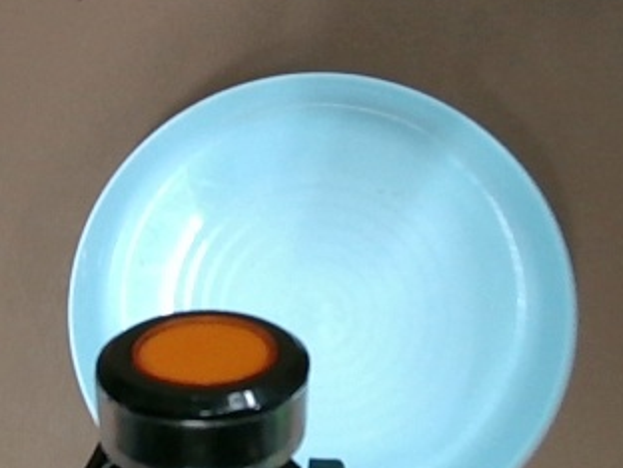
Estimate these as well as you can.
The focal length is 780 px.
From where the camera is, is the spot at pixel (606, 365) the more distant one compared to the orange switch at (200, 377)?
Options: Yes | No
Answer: Yes
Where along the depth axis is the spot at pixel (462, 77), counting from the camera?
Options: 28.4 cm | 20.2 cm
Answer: 28.4 cm
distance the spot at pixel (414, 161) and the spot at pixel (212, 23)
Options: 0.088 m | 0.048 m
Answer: 0.088 m
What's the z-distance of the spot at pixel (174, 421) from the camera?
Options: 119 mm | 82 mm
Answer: 119 mm
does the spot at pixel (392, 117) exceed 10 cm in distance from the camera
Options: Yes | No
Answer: Yes
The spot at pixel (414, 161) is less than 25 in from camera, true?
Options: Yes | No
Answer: Yes
